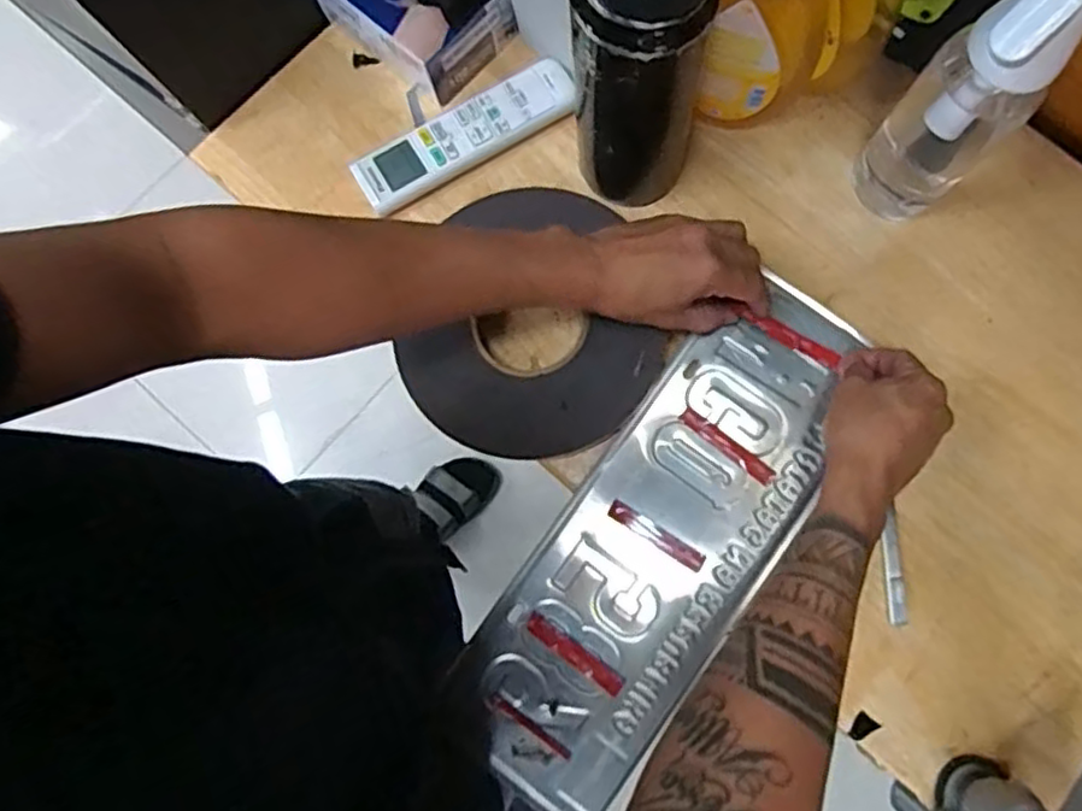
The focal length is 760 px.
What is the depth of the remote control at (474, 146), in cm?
58.3
